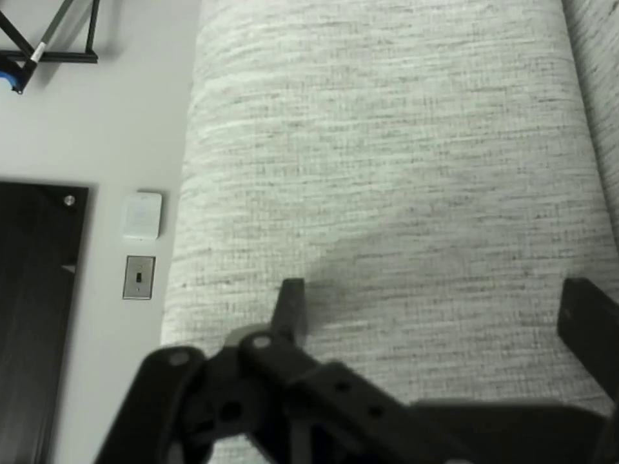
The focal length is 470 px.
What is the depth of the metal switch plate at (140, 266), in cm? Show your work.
Actual size ≈ 11.2 cm
Edge pixels: (136, 299), (141, 256)
Apparent size = √((141 − 136)² + (299 − 256)²) = 43 px
Distance = focal length × actual size / apparent size = 470 × 11.2 / 43 = 122.4 cm
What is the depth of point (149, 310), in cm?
123.0
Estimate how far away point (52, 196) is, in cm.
125.3
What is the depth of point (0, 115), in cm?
130.1
